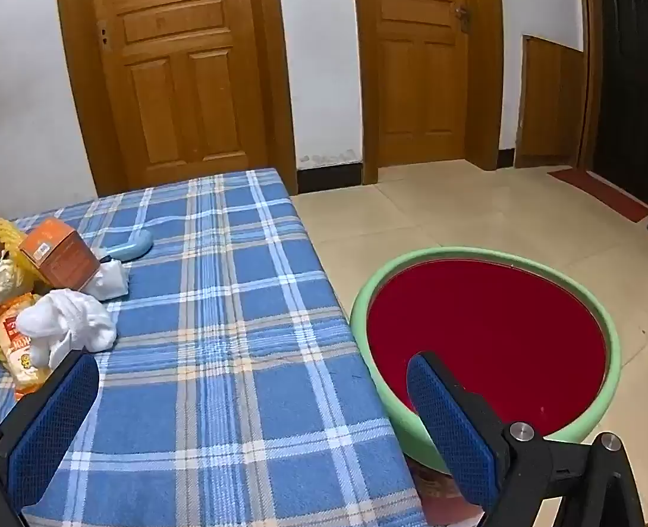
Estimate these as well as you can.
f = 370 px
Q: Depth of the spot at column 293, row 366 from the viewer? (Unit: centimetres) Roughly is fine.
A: ~23 cm.
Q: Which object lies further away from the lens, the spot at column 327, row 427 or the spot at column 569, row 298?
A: The spot at column 569, row 298.
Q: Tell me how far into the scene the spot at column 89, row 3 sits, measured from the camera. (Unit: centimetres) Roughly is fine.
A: ~112 cm.
